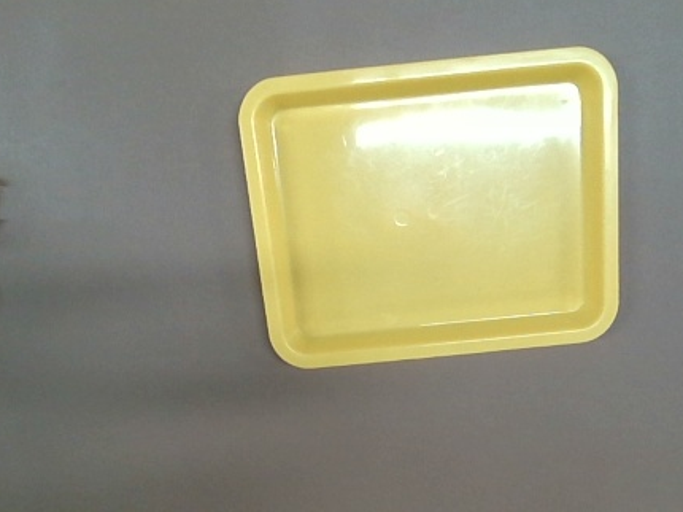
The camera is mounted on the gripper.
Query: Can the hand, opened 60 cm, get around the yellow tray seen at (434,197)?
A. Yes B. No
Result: A
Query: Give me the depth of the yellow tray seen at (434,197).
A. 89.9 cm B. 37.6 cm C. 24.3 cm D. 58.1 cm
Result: D
